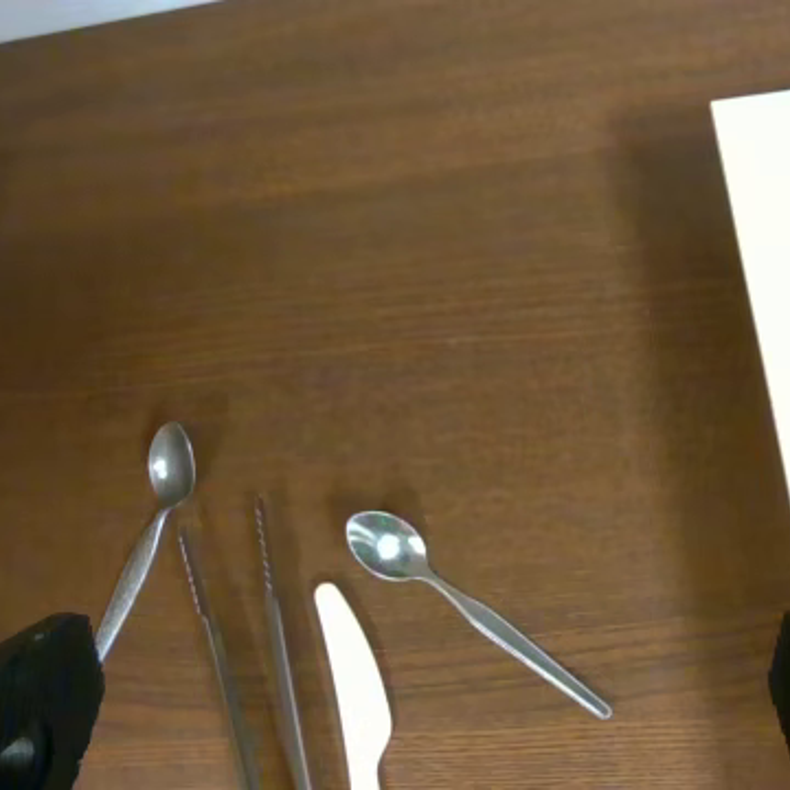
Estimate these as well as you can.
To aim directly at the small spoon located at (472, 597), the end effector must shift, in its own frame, down.
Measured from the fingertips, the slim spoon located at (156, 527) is 30 centimetres away.
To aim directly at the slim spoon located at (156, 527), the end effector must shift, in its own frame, down.
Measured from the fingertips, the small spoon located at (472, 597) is 24 centimetres away.
